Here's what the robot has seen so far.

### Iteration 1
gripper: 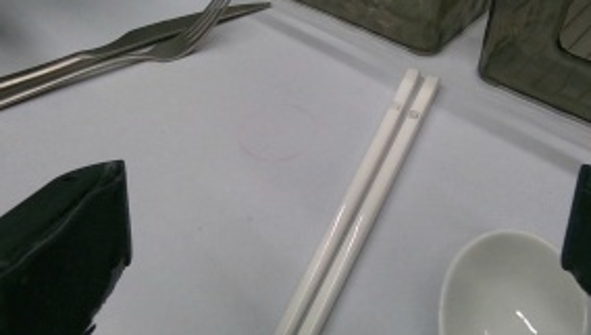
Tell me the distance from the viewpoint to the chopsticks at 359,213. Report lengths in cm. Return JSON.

{"answer_cm": 18.8}

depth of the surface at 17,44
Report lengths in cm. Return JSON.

{"answer_cm": 31.2}

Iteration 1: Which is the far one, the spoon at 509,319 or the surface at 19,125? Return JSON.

{"answer": "surface at 19,125"}


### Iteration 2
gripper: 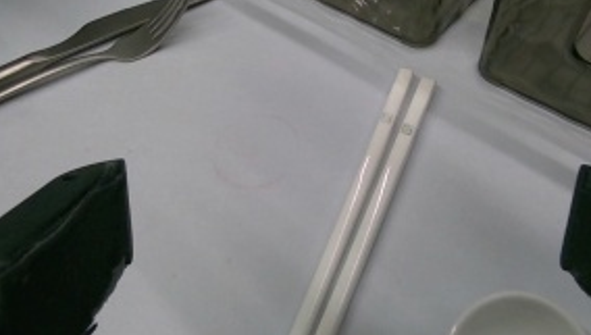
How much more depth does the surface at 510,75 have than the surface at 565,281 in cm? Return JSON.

{"answer_cm": 3.8}

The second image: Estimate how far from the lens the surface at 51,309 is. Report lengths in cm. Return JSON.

{"answer_cm": 6.4}

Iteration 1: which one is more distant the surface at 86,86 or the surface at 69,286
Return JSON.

{"answer": "surface at 86,86"}

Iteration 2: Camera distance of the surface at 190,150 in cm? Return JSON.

{"answer_cm": 20.8}

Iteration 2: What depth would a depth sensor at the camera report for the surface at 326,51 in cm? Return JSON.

{"answer_cm": 23.0}

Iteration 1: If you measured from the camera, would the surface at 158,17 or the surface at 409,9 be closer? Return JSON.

{"answer": "surface at 409,9"}

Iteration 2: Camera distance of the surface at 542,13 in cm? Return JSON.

{"answer_cm": 16.3}

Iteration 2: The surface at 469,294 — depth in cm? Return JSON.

{"answer_cm": 15.8}

